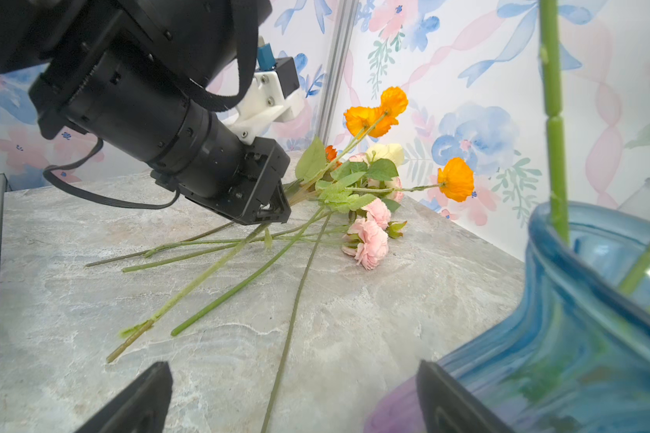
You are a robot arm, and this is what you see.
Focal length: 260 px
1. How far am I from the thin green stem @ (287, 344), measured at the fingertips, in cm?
It's 20.1 centimeters.
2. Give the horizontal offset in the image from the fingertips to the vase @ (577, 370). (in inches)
3.8 inches to the right or so.
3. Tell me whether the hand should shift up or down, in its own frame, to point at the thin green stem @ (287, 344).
You'd move down.
